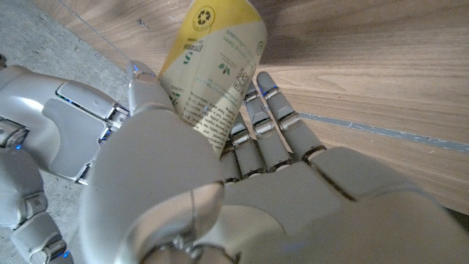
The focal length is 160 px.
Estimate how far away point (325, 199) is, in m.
0.058
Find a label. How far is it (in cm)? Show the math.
Location: (217, 50)
Edge pixels: (169, 52), (247, 84)
Apparent size = sqrt((247 - 169)^2 + (84 - 52)^2) = 84 px
Physical size ≈ 5.4 cm
Distance = focal length * physical size / apparent size = 160 * 5.4 / 84 = 10.3 cm
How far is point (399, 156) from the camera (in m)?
0.264
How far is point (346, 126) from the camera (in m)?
0.261
